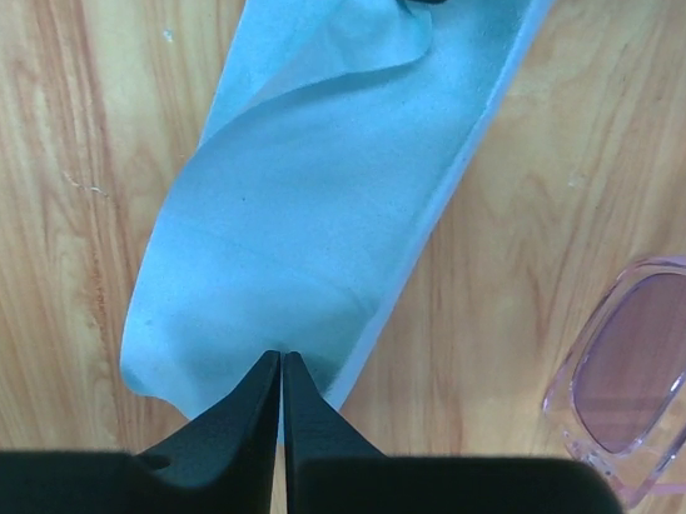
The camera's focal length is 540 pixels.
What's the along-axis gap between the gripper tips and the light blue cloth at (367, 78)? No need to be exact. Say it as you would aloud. thirty-three millimetres
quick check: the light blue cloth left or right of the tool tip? right
